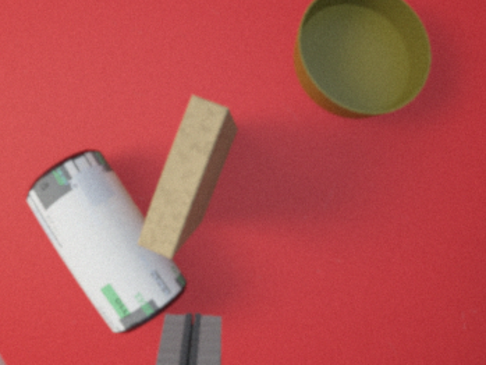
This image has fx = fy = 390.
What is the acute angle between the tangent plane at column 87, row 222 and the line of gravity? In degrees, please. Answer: About 72 deg
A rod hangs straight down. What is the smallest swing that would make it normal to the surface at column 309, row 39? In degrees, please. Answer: About 0 deg
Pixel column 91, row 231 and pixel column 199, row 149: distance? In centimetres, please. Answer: About 10.6 centimeters
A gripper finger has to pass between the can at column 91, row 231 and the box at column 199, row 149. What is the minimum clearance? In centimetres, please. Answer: About 1.8 centimeters
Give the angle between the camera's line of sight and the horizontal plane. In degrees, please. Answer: About 87 deg
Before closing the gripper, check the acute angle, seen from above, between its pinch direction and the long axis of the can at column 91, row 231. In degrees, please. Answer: About 56 deg
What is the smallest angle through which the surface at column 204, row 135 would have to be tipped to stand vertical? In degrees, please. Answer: About 90 deg
